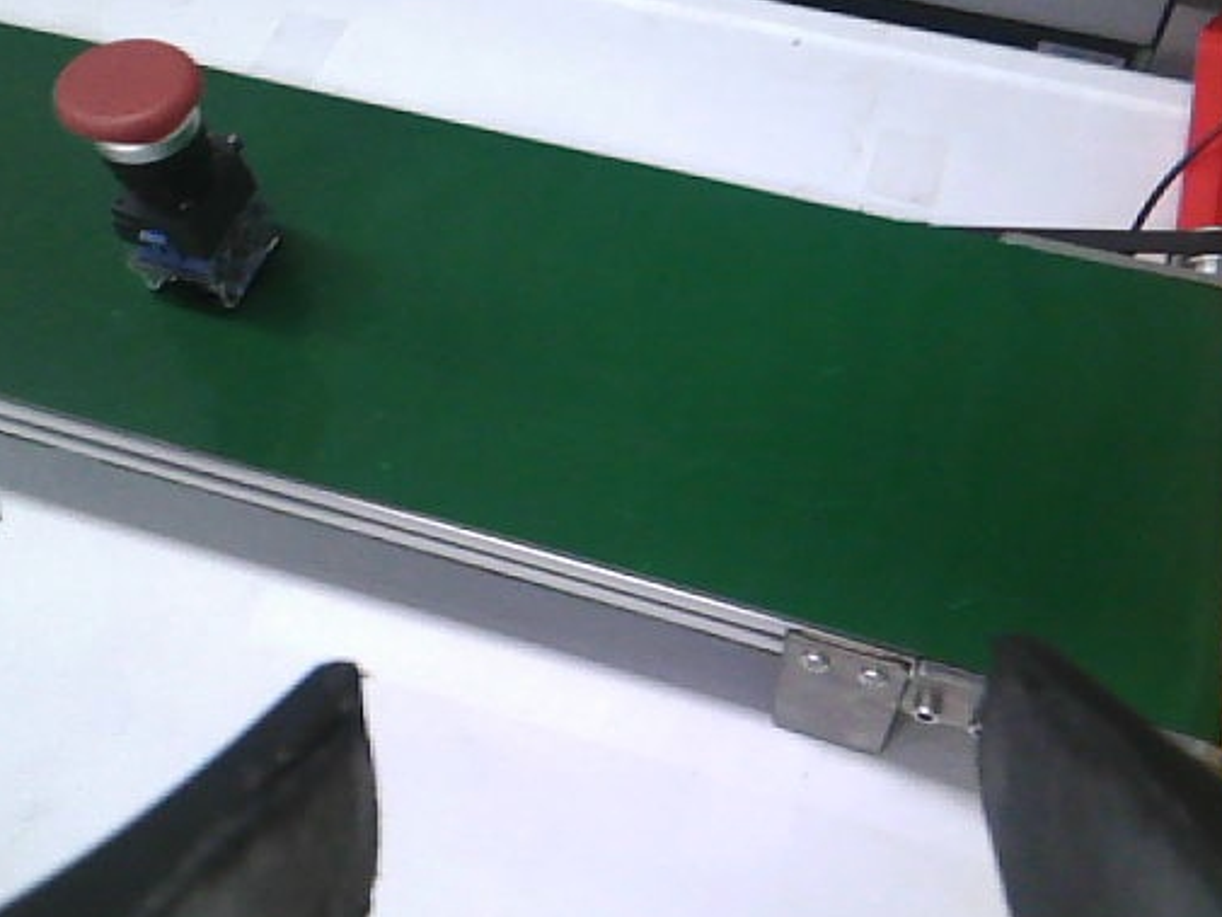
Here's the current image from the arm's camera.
Question: Jaw opening for the red button at column 127, row 93? Tell me briefly.
Answer: Best guess: 3.7 cm.

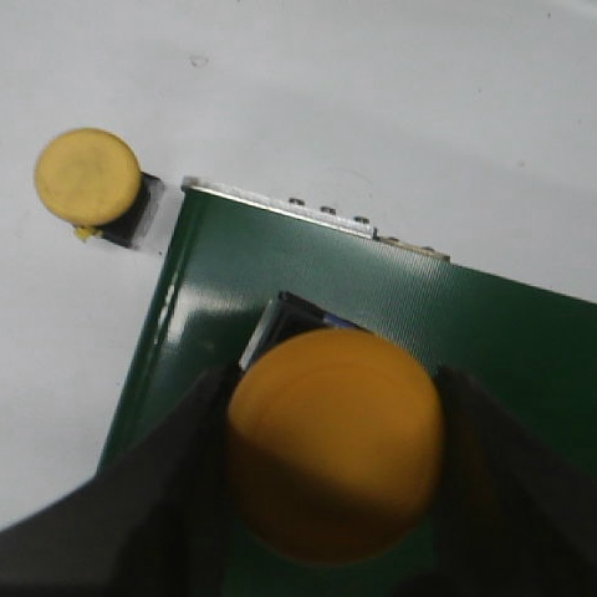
Question: Jaw opening for the yellow-capped button at column 88, row 177? Tell me briefly.
Answer: Best guess: 3.7 cm.

